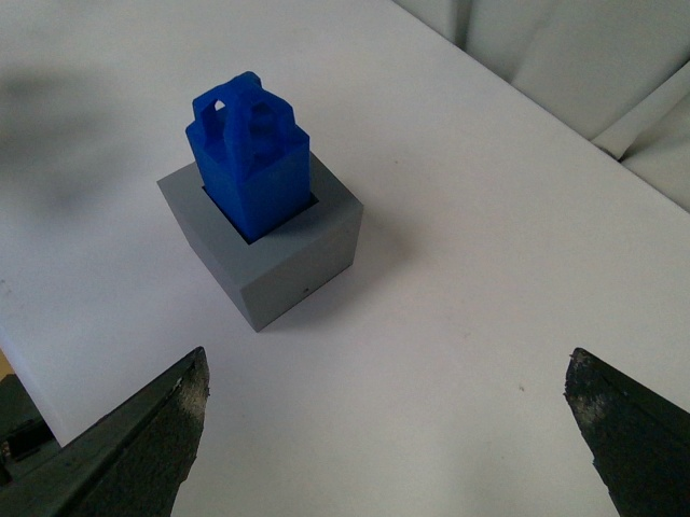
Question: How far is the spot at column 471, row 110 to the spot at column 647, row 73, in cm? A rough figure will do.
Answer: approx. 15 centimeters

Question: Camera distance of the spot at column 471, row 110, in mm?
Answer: approx. 444 millimeters

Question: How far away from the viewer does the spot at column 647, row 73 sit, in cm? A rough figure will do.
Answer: approx. 33 centimeters

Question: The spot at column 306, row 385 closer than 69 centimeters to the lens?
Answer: yes

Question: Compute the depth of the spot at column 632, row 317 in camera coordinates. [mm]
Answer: approx. 340 millimeters

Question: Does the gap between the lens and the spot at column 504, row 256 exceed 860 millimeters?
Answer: no

